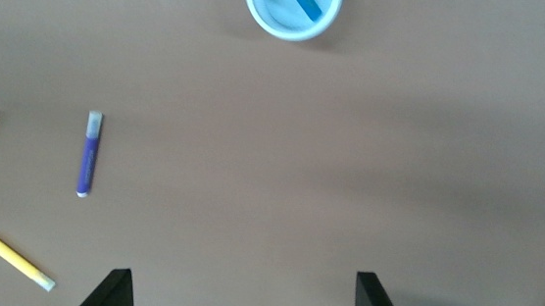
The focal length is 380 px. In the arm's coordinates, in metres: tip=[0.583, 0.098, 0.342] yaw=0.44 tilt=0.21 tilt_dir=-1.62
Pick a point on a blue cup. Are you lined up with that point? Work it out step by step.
Blue cup: at (261, 14)
Going straight down, the gripper lands at: (288, 108)
Gap right in the picture ≈ -0.025 m
Gap up in the picture ≈ 0.114 m
Picture right, in the arm's axes = (cos(yaw), sin(yaw)) = (cos(0.44), sin(0.44)) = (0.905, 0.426)
Picture up, in the arm's axes = (-sin(yaw), cos(yaw)) = (-0.426, 0.905)
Move = gap right * picture right + gap up * picture up = -0.025 * (0.905, 0.426) + 0.114 * (-0.426, 0.905) = (-0.071, 0.093) m
Goal = tip + move = (0.583, 0.098) + (-0.071, 0.093) = (0.512, 0.191) m
Distance to move = sqrt((-0.071)^2 + 0.093^2) = 0.117 m
Lined up (within 0.02 m)? 0.117 >= 0.02, so no
